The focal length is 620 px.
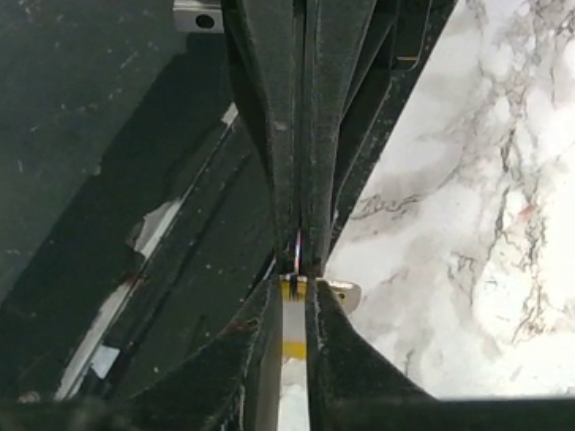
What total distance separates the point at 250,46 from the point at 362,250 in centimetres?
21.3

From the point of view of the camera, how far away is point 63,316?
0.341 metres

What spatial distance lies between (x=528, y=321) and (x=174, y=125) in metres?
0.237

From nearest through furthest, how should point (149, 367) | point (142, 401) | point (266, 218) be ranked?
point (142, 401)
point (149, 367)
point (266, 218)

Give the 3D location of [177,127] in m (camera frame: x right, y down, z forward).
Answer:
(-0.068, -0.055, 0.390)

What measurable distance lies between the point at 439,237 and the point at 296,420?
0.125 metres

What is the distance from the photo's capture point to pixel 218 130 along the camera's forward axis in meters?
0.386

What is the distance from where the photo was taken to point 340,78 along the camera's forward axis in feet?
0.465

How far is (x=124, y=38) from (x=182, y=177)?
12.3cm

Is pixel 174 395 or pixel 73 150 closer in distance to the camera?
pixel 174 395

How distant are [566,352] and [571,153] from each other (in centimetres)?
12.0

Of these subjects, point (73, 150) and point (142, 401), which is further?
point (73, 150)

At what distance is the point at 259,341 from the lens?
0.350 ft

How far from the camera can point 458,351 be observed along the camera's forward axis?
0.313 metres

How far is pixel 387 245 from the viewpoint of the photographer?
343 mm

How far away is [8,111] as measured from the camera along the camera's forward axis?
409 mm

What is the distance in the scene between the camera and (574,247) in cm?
33.0

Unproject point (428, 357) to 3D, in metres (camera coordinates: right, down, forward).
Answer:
(0.072, 0.072, 0.313)

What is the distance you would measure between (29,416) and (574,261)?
1.108 ft

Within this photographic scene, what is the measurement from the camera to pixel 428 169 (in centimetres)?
36.1

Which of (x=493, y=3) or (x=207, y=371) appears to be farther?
(x=493, y=3)

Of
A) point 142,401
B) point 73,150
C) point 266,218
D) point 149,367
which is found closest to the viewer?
point 142,401

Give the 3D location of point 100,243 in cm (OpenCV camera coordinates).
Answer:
(-10.6, 1.6, 35.9)
